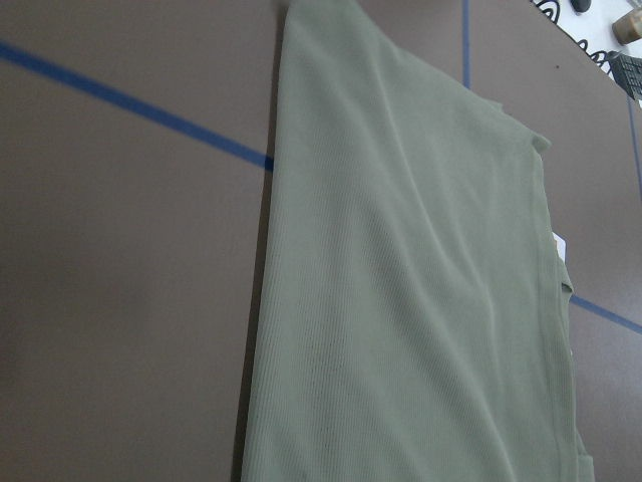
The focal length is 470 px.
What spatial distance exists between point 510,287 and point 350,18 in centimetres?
27.6

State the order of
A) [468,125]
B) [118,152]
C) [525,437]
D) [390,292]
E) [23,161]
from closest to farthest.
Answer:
1. [23,161]
2. [118,152]
3. [390,292]
4. [525,437]
5. [468,125]

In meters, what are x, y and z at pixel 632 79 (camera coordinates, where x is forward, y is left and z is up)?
(1.030, -0.691, 0.364)

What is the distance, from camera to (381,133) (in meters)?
0.380

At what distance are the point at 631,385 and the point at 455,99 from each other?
375 mm

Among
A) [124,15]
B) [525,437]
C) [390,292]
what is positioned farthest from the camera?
[525,437]

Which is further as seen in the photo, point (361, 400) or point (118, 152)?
point (361, 400)

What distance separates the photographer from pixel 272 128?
31.8 centimetres

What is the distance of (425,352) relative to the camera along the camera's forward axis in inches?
13.51

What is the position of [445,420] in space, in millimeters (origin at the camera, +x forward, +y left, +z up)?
(341, -91, -129)

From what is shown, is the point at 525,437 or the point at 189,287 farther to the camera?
the point at 525,437

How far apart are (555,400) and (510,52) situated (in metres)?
0.391

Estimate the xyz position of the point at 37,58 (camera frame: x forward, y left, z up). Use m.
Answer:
(0.242, 0.148, 0.097)

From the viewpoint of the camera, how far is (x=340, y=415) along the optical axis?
0.290 m

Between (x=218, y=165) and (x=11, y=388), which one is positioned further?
(x=218, y=165)

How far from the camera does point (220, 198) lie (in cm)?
28.2

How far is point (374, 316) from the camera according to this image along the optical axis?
1.066 ft

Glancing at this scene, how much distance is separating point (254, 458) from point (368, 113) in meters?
0.262

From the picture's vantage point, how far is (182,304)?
0.251 meters

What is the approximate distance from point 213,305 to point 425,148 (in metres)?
0.245

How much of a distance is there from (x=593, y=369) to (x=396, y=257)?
0.942 feet

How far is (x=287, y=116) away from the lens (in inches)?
12.76

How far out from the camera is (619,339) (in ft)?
1.741
